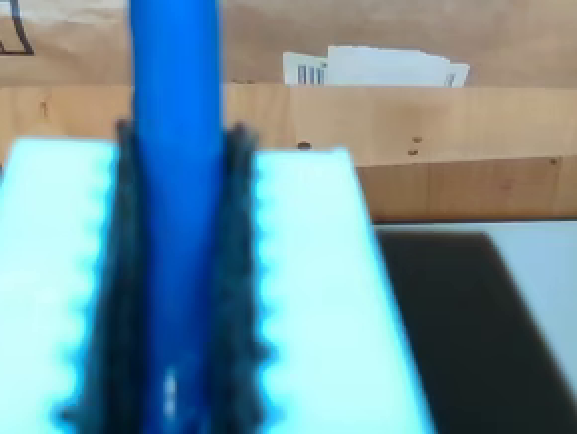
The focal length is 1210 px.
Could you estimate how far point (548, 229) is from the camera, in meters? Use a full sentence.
The camera sees point (548, 229) at a depth of 2.152 m.
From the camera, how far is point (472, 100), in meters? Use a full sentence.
From the lens, point (472, 100) is about 0.664 m away.
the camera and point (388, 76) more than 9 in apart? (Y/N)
Y.
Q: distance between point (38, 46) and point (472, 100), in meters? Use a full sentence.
The Euclidean distance from point (38, 46) to point (472, 100) measures 0.265 m.
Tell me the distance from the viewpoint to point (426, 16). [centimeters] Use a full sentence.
The camera is separated from point (426, 16) by 48.0 cm.
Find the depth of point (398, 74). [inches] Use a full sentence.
From where the picture was taken, point (398, 74) is about 20.3 in away.
